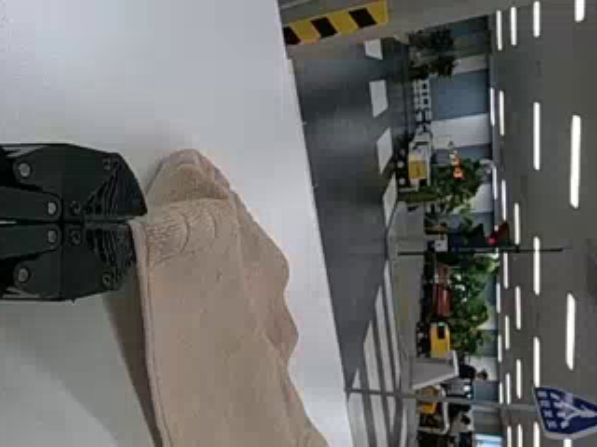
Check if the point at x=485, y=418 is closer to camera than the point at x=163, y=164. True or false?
False.
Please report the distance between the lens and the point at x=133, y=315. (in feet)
~0.8 feet.
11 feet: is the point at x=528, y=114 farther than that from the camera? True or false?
True.
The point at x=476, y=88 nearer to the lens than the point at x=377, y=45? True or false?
False.
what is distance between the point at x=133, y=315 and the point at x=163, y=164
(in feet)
~0.4 feet.
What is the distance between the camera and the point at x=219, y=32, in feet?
~1.3 feet.
